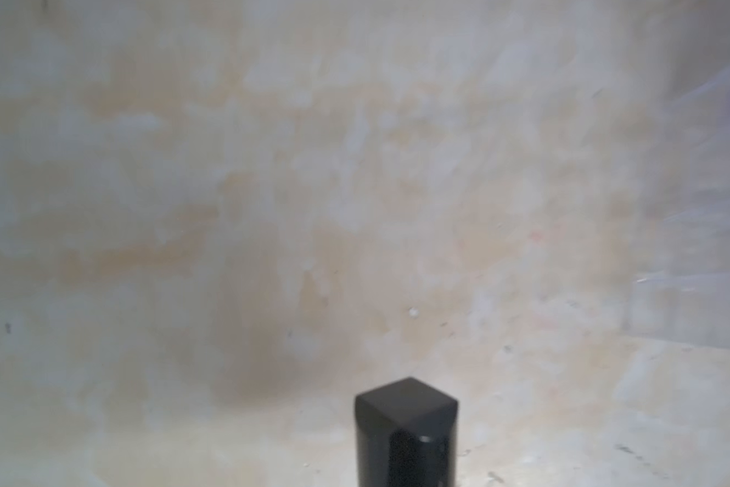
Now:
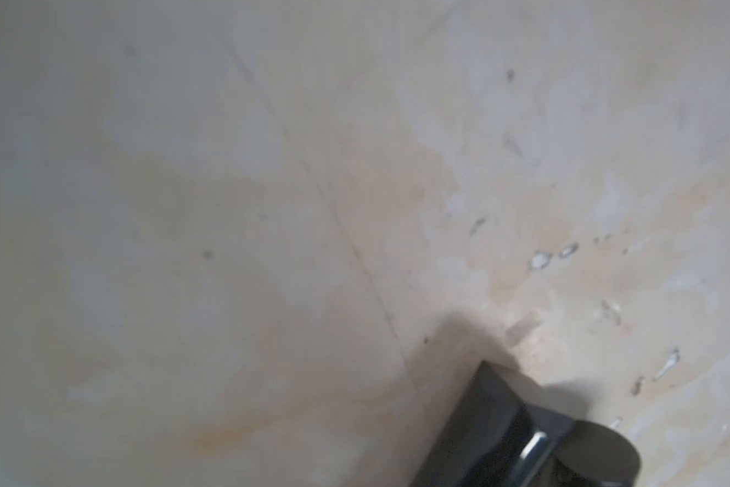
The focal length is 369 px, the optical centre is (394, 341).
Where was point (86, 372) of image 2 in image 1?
out of view
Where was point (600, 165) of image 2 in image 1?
[470, 419]
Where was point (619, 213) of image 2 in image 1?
[485, 435]
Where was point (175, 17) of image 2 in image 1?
[315, 400]
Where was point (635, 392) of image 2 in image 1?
out of view
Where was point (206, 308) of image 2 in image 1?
out of view
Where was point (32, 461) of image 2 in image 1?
out of view
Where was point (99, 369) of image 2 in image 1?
out of view
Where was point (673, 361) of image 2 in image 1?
out of view
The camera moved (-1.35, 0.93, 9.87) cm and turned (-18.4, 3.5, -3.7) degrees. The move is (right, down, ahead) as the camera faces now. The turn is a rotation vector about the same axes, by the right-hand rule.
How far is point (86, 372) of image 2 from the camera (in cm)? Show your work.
Match in image 1: out of view, so can't triangulate
Depth by eye ≈ 6.0 cm
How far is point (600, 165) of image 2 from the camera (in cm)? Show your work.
Match in image 1: (470, 419)
Lens distortion: small, but non-square pixels can throw off triangulation
Depth by eye ≈ 6.4 cm
